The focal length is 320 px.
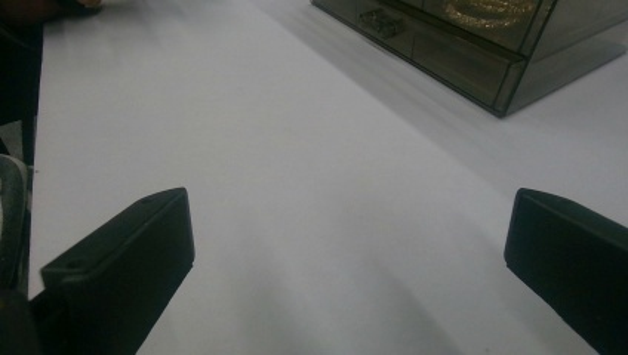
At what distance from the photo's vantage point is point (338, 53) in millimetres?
257

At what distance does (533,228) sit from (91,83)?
0.984 feet

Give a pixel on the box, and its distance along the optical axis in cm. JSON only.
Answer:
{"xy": [474, 37], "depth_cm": 18.4}

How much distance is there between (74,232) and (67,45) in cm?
24.1

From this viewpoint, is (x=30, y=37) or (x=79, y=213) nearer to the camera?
(x=79, y=213)

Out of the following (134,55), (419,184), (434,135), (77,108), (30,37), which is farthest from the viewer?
(30,37)

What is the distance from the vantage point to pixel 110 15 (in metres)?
0.34

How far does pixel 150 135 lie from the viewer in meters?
0.20

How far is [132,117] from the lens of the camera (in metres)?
0.22

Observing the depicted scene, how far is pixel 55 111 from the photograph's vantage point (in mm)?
229

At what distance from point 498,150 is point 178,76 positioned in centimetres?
22.9

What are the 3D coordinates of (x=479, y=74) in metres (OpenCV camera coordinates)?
(0.098, -0.061, 0.191)

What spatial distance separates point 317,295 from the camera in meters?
0.13

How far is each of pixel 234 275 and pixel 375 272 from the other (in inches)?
2.33

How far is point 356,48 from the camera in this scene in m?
0.26

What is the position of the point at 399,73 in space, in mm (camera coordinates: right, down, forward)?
(62, -75, 232)

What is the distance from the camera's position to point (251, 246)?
0.14m

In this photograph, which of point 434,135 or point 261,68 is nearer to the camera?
point 434,135
